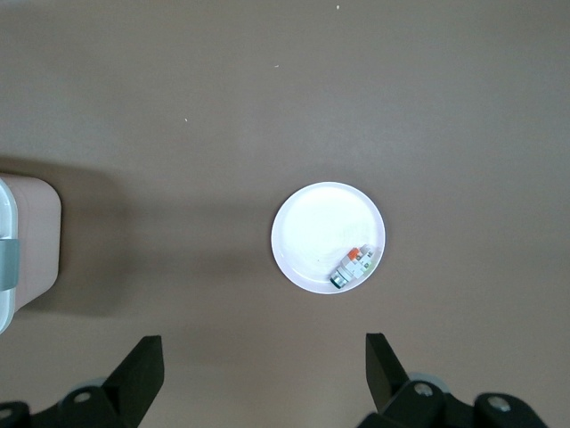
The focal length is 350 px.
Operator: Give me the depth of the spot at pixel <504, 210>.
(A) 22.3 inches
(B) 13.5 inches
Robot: A
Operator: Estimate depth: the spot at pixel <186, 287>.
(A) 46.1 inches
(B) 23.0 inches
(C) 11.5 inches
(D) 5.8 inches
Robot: B
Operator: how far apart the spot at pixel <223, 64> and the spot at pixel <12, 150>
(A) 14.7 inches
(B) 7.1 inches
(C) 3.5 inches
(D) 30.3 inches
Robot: A
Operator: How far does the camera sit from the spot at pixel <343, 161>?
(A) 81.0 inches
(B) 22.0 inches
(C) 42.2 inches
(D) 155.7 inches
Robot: B
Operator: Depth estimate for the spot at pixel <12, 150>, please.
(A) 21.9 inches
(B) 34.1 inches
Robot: A
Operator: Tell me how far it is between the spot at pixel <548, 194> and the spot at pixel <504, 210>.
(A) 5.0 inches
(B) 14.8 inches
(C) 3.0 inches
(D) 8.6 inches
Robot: C
